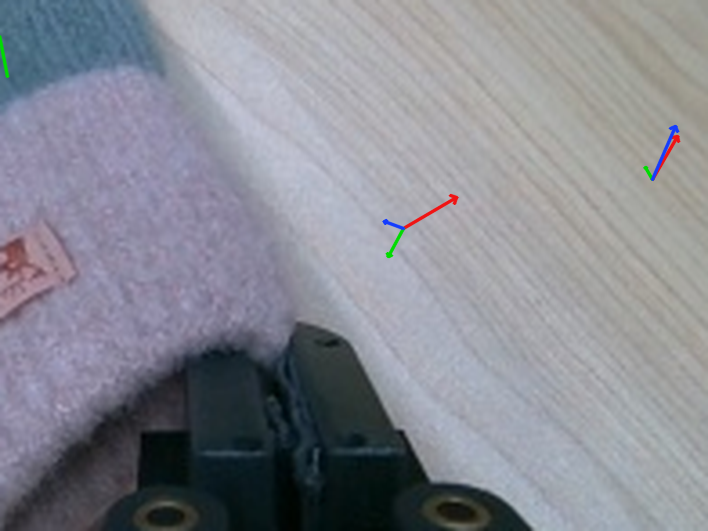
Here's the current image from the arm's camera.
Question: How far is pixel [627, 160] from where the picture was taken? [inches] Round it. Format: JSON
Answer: {"value_in": 8}

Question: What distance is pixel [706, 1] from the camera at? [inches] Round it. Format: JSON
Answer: {"value_in": 9}

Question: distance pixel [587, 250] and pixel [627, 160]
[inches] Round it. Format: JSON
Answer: {"value_in": 1}

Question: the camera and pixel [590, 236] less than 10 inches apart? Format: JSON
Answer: {"value": true}

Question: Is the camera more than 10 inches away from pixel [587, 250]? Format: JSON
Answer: {"value": false}

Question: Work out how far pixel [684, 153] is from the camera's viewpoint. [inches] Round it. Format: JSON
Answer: {"value_in": 8}

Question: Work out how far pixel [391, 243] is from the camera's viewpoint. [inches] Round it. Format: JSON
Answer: {"value_in": 7}

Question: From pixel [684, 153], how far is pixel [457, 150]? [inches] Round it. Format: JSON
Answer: {"value_in": 2}

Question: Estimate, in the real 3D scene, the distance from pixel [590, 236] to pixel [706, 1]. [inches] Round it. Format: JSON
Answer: {"value_in": 3}

